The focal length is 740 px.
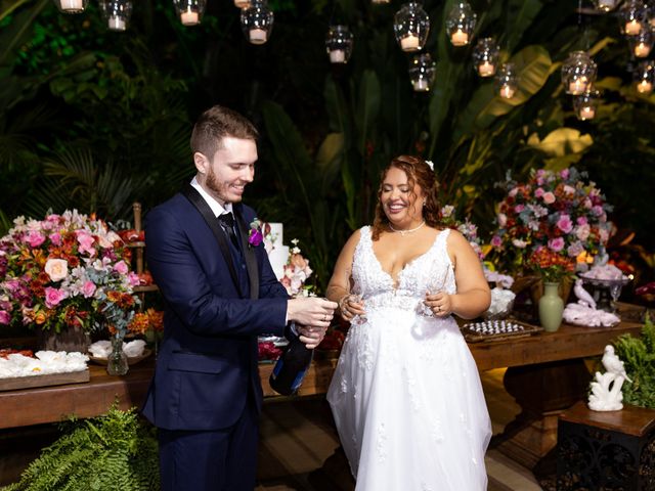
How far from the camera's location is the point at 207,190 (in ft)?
8.32

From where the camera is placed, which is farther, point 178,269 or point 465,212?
point 465,212

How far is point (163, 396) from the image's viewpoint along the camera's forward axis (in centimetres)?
247

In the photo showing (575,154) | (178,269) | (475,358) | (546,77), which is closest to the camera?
(178,269)

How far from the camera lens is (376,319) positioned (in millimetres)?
3326

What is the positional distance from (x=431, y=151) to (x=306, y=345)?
14.4 feet

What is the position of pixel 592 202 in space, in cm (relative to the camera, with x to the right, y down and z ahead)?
(167, -28, 471)

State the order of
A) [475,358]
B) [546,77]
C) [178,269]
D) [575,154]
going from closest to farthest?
[178,269] → [475,358] → [546,77] → [575,154]

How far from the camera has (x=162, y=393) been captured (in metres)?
2.48

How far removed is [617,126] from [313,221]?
170 inches

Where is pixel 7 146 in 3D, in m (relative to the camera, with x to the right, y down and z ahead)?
(-2.66, -0.82, 6.21)

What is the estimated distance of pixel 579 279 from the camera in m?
4.71

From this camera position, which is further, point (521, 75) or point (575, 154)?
point (575, 154)

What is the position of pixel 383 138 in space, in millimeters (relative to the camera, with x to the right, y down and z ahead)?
(536, -1027, 7156)

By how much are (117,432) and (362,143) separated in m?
4.13

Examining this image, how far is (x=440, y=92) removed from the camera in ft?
21.2

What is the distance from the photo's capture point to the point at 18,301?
332 cm

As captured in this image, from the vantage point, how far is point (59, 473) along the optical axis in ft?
10.4

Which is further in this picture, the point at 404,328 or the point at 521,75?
the point at 521,75

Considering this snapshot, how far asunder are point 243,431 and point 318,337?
0.44 metres

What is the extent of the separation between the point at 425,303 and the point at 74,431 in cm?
170

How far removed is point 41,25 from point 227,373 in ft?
22.2

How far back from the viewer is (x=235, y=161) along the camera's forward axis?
245 centimetres
